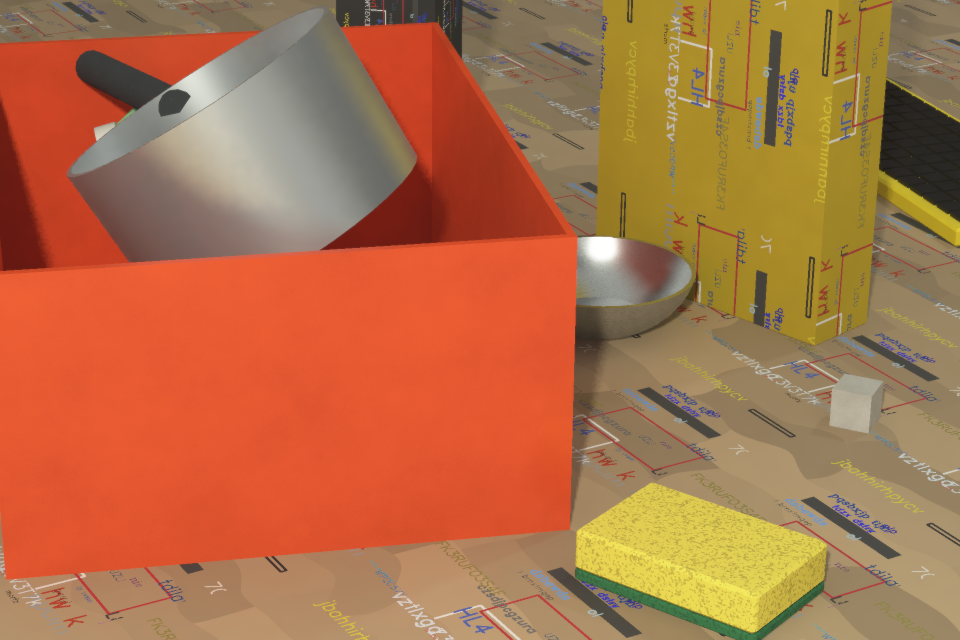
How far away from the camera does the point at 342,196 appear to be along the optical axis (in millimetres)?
1229

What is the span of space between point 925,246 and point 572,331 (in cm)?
51.5

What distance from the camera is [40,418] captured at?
1182 millimetres

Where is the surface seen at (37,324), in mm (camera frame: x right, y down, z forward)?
(-219, 2, 1162)

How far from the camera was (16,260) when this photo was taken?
1.563 m

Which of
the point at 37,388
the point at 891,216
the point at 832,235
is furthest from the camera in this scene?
the point at 891,216

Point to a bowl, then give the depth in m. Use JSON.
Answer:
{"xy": [627, 282], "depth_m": 1.559}

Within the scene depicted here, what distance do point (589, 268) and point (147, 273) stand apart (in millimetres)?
469

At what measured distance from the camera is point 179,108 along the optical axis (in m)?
1.360

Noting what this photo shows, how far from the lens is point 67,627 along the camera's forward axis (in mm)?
1170

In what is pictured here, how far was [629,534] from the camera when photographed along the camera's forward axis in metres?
1.203

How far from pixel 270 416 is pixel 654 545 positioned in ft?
0.681

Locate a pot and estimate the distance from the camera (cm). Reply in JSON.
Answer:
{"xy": [243, 148], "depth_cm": 120.6}

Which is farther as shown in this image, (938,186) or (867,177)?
(938,186)

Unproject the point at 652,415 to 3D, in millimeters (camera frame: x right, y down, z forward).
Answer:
(103, 57, 1400)

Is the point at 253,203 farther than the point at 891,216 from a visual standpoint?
No

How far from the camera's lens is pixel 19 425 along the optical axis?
1.181 metres

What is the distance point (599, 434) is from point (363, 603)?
236 millimetres

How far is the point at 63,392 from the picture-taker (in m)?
1.179
